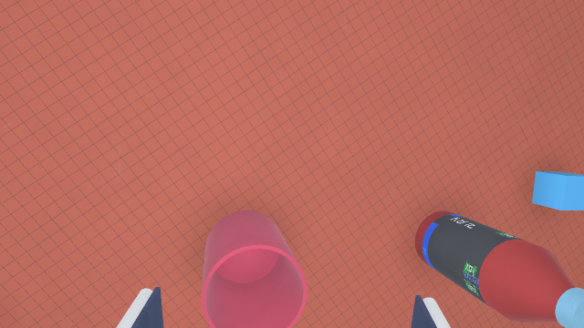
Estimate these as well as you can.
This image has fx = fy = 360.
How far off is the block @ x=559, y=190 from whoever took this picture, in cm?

39.4 cm.

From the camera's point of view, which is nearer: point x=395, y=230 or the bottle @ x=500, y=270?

The bottle @ x=500, y=270.

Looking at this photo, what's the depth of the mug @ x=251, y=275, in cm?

36.4 cm.

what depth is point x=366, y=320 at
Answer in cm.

40.1 cm.

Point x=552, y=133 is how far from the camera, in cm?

42.3 cm.

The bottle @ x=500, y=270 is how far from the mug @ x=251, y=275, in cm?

22.2 cm.

